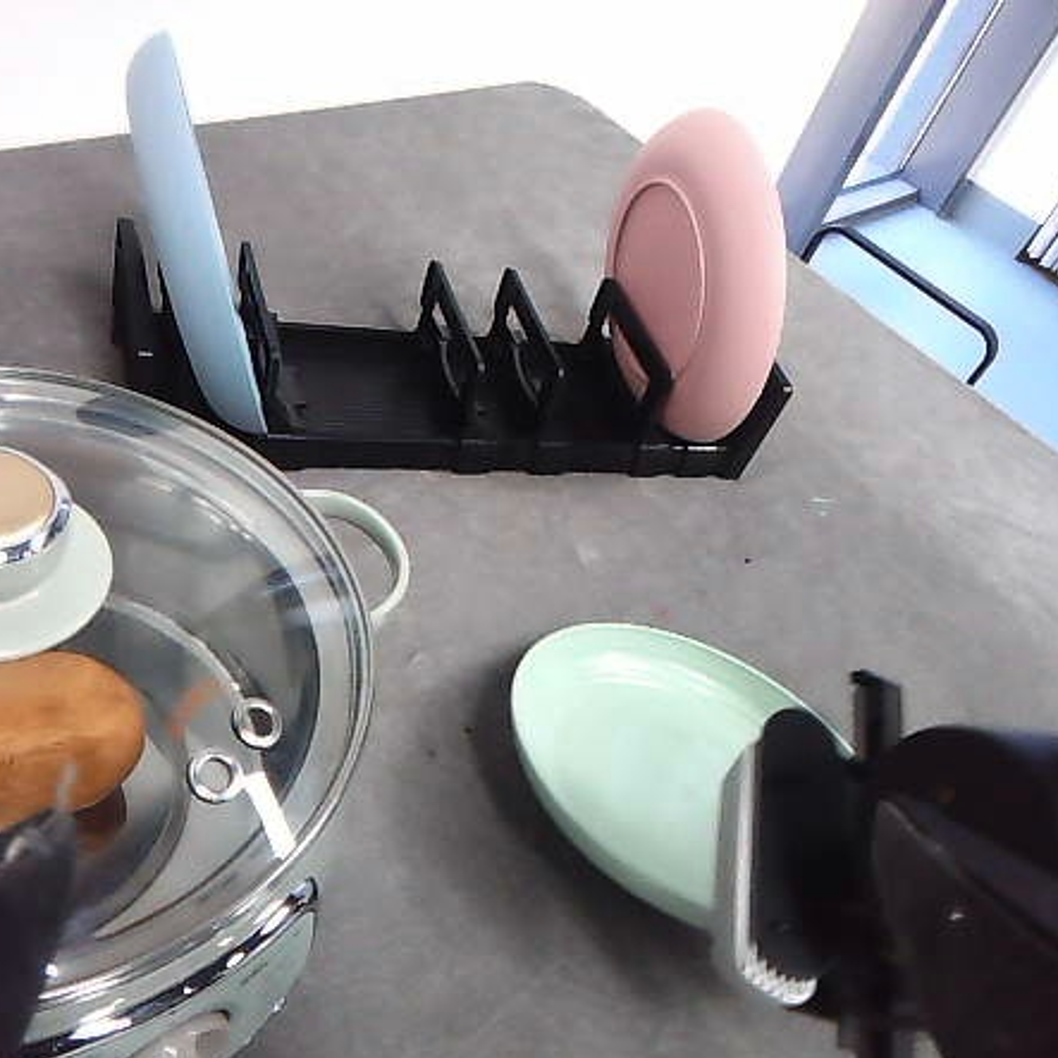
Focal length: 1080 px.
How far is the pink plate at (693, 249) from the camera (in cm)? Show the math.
Actual size ~ 19.4 cm
Edge pixels: (696, 111), (696, 440)
Apparent size = 440 - 111 = 329 px
Depth = focal length * actual size / apparent size = 1080 * 19.4 / 329 = 63.7 cm
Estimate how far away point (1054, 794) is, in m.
0.25
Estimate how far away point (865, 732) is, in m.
0.33
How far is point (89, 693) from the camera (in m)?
0.38
